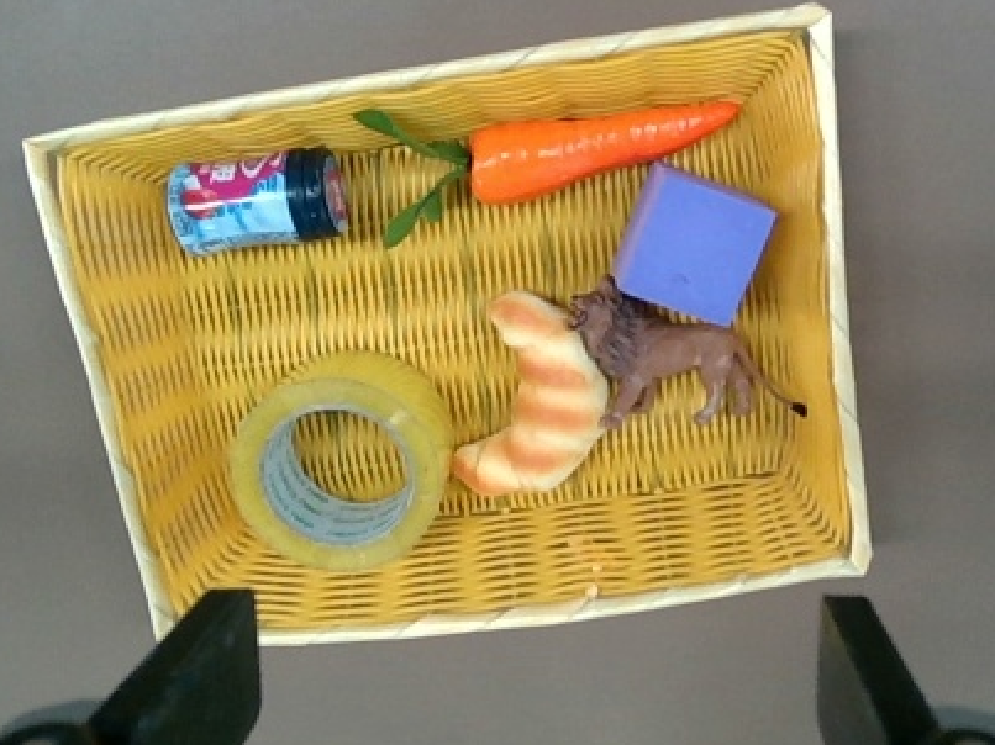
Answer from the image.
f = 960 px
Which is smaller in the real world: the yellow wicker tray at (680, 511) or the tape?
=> tape
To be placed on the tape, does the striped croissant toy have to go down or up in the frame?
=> down
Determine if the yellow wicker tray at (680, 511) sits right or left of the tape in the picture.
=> right
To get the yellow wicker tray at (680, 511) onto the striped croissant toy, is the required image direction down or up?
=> up
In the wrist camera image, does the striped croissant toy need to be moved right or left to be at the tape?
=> left
